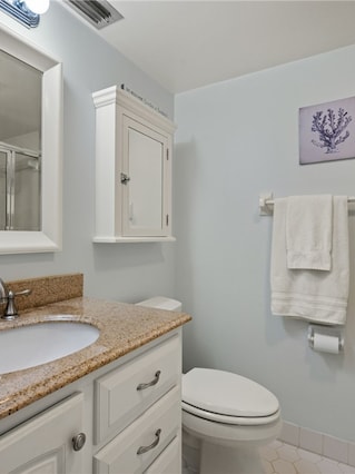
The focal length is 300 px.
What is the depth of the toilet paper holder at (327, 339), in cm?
152.0
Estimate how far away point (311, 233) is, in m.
1.54
